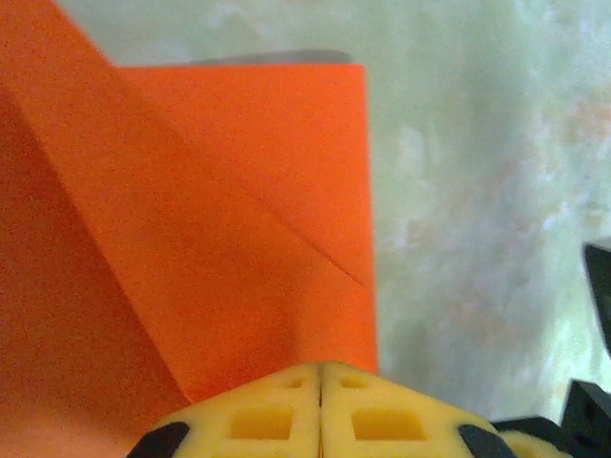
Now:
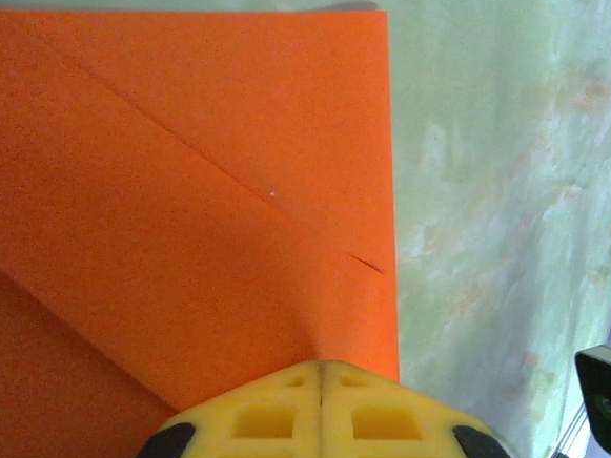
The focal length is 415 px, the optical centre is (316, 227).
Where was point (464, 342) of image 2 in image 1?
[463, 342]
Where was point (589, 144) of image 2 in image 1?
[590, 157]
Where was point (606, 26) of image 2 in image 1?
[592, 46]
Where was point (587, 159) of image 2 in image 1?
[590, 171]
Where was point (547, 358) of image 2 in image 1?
[569, 376]
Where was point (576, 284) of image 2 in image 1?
hidden
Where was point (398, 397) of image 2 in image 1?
on the gripper
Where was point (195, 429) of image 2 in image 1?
on the gripper
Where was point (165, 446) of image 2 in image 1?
on the gripper
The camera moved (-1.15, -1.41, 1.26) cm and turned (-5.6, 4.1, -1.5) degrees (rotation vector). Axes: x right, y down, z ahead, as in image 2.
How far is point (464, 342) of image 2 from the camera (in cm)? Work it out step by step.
In image 1: (463, 342)
Lens distortion: small
With the camera's turn undone = (463, 342) rotated by (5.6, -4.1, 1.5) degrees = (425, 301)
Shift in y = 301 − 342 = -41 px
Pixels from centre = 301 − 227 = 74 px
Depth = (focal length × move down − pixels from centre × move ahead) / shift = (415 × (-1.41) − 74 × 1.26) / (-41) = (-585.15 − 93.24) / (-41) = -678.39 / (-41) = 16.5 cm
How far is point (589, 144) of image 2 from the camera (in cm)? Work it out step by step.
In image 1: (590, 157)
Lens distortion: small
With the camera's turn undone = (590, 157) rotated by (5.6, -4.1, 1.5) degrees = (556, 125)
Shift in x = 556 − 589 = -33 px
Pixels from centre = 556 − 316 = 240 px
Depth = (focal length × move right − pixels from centre × move ahead) / shift = (415 × (-1.15) − 240 × 1.26) / (-33) = (-477.25 − 302.4) / (-33) = -779.65 / (-33) = 23.6 cm
